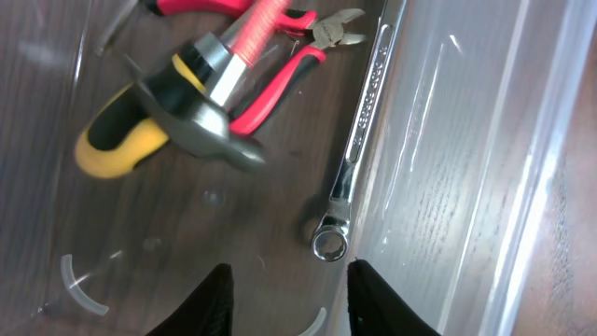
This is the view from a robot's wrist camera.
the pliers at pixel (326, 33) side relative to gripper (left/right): Right
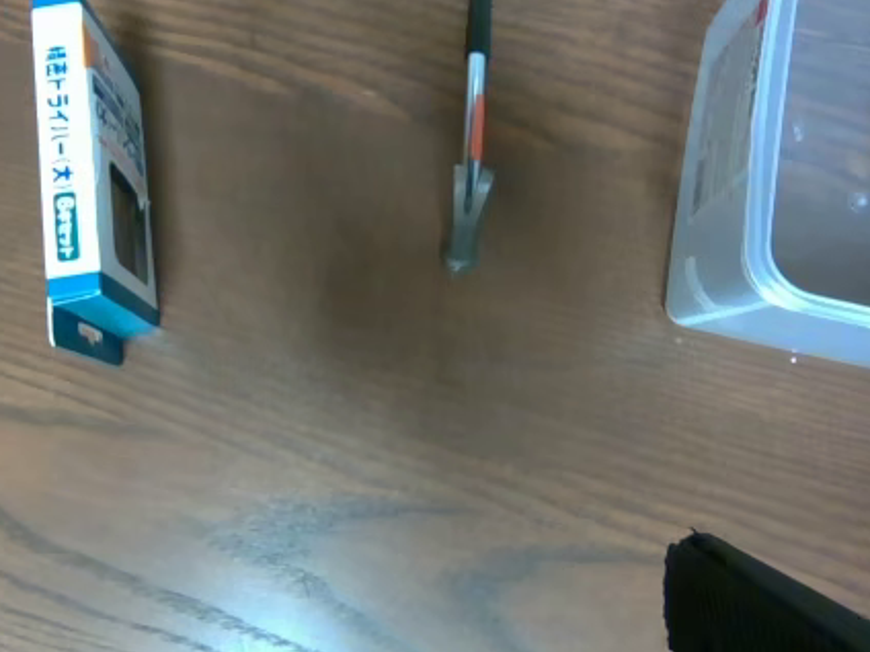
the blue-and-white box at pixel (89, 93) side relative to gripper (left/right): Left
